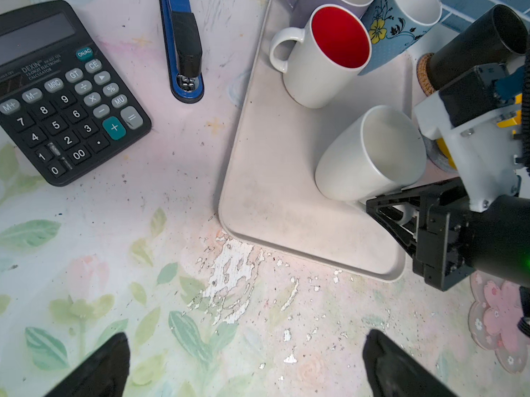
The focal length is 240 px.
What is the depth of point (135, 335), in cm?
24.3
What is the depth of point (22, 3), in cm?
27.7
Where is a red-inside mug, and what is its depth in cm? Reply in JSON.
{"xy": [323, 62], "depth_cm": 27.5}
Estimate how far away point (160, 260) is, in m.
0.263
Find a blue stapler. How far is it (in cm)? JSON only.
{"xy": [182, 43], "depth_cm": 25.5}
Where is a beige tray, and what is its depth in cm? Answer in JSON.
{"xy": [275, 206], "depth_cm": 30.7}
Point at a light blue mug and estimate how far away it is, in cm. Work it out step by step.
Location: (401, 14)
Opposite edges: (372, 2), (410, 45)
Size in the image = √((410 − 372)² + (45 − 2)²) = 57 px
Physical size ≈ 7.2 cm
Depth = focal length × physical size ÷ size in the image = 240 × 7.2 ÷ 57 = 30.3 cm
